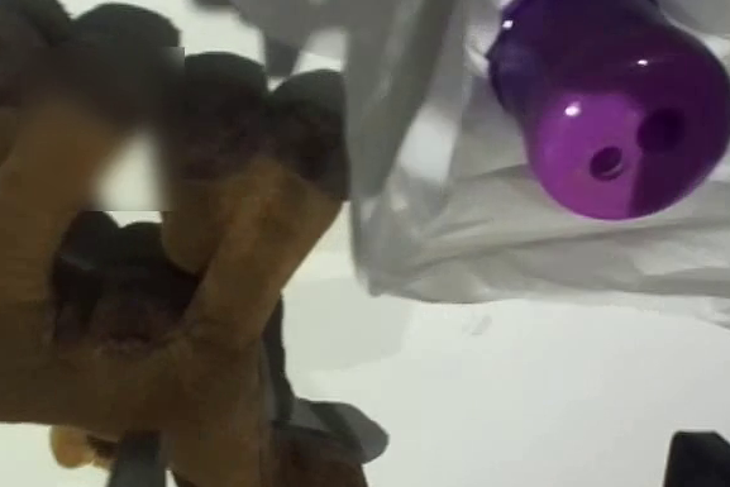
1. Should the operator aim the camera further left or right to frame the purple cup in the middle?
right
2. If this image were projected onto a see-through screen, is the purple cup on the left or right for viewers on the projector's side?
right
